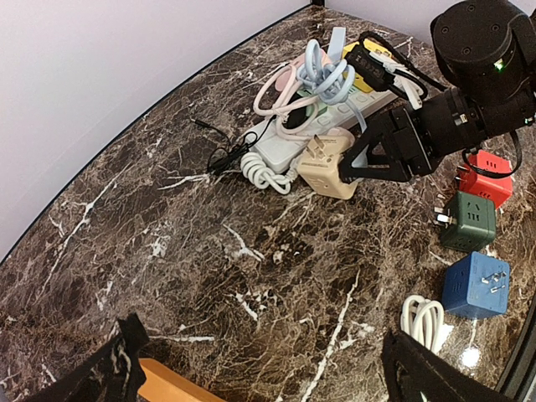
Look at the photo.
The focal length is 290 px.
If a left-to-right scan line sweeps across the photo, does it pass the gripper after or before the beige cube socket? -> Before.
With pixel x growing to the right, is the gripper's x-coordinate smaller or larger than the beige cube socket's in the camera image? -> Smaller.
